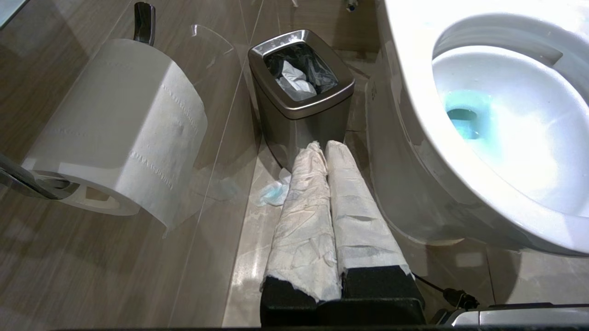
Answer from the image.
Q1. how far away is the bowl at (528, 138) from the camera in this shot
No need to be exact.
A1. 56 centimeters

Q2. how far away is the toilet roll at (124, 128) from the camera in this shot
No need to be exact.
A2. 19 centimeters

Q3. how far away is the spot at pixel (481, 85) from the camera in this shot
No need to be exact.
A3. 63 centimeters

Q4. how far away is the spot at pixel (229, 135) from the camera in this shot
No need to be exact.
A4. 65 centimeters

Q5. how far away is the spot at pixel (533, 126) from the camera in this shot
No need to be exact.
A5. 57 centimeters

Q6. how far away is the spot at pixel (99, 316) from the camera in this shot
No need to be exact.
A6. 31 centimeters

Q7. Which of the spot at pixel (57, 143) or the spot at pixel (221, 218) is the shorter distance from the camera?
A7. the spot at pixel (57, 143)

Q8. What's the distance from my viewpoint to the spot at pixel (537, 138)? No need to be exact.
A8. 55 centimeters

